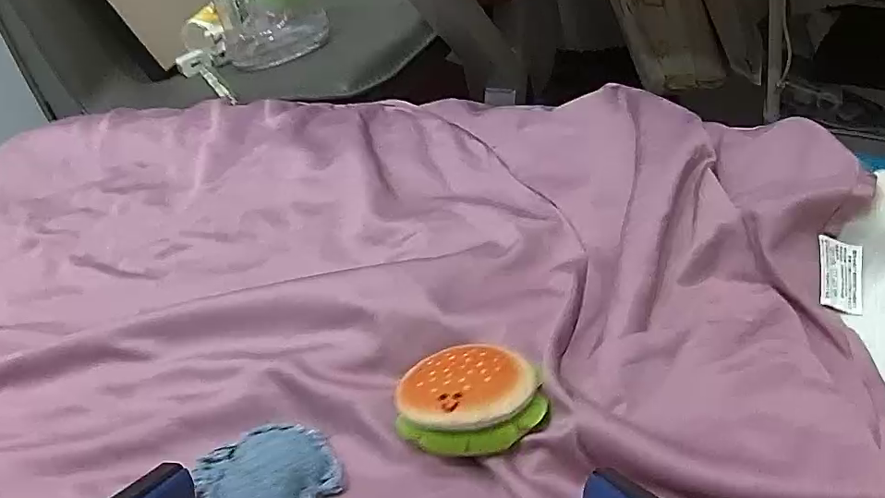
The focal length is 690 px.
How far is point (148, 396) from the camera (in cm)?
34.0
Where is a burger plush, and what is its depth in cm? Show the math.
Location: (469, 399)
Edge pixels: (394, 400), (548, 400)
Apparent size = 548 - 394 = 154 px
Actual size ~ 6.2 cm
Distance from the camera = focal length * actual size / apparent size = 690 * 6.2 / 154 = 27.8 cm
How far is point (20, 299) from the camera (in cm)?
46.3
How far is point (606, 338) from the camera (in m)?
0.28
